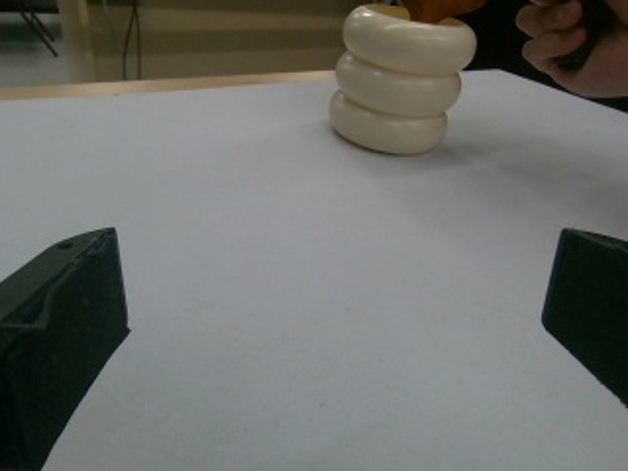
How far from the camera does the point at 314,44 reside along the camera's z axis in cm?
173.7

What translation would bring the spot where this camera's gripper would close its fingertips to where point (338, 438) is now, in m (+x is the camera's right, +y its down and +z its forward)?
(0.005, 0.069, 0.037)

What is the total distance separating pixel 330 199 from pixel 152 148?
5.40 inches

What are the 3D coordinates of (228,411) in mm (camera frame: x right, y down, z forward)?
(-31, 63, 151)

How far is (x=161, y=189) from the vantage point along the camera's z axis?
0.863 feet

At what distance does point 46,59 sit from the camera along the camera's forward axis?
254.1 centimetres

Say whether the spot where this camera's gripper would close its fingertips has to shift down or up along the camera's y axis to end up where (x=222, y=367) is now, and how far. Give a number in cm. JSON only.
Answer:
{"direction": "down", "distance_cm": 5.0}

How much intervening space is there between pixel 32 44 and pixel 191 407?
11.472 feet

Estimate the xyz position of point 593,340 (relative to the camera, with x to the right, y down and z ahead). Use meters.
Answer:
(0.050, 0.019, 0.079)

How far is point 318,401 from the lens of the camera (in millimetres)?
160

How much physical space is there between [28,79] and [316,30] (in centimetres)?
169.0

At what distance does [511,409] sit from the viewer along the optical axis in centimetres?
17.2

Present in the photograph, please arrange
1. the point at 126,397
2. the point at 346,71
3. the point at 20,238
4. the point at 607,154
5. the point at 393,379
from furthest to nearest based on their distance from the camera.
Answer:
the point at 607,154
the point at 346,71
the point at 20,238
the point at 393,379
the point at 126,397

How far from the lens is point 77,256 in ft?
0.247

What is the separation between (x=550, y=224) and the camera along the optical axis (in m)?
0.303

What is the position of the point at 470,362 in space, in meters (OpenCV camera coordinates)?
(0.067, 0.055, 0.189)

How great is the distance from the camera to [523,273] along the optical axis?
0.818 feet

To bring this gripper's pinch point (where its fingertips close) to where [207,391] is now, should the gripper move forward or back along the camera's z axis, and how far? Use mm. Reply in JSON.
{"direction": "forward", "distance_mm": 43}

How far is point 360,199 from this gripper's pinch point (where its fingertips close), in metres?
0.183

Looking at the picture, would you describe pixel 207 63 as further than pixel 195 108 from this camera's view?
Yes

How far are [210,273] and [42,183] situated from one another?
13.1 cm

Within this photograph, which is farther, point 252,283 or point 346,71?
point 346,71

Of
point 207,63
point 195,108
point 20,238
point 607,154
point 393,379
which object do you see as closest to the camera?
point 393,379

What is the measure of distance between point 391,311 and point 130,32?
4.963 ft

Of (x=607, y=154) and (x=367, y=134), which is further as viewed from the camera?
(x=607, y=154)

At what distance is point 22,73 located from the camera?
2.318 m

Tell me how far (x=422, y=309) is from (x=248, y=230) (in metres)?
0.103
